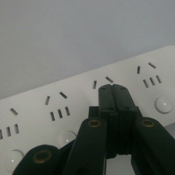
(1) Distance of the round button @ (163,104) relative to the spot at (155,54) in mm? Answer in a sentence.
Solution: They're about 49 millimeters apart.
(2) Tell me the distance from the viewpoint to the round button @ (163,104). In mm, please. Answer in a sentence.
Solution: It's roughly 130 millimeters from the lens.
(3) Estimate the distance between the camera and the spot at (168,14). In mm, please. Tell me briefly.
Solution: Roughly 201 millimeters.
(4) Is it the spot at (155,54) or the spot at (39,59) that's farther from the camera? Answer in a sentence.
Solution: That would be the spot at (39,59).
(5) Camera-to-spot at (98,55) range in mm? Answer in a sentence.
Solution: It's 184 millimeters away.
